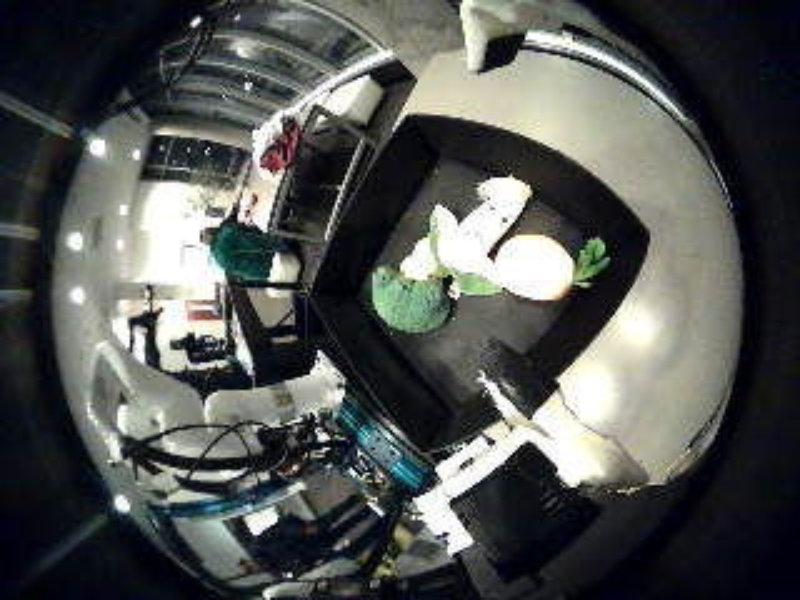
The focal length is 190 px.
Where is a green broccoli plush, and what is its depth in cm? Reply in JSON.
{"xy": [416, 306], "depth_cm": 28.8}
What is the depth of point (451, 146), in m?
0.270
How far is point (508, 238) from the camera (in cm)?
27.6
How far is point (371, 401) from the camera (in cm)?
41.3
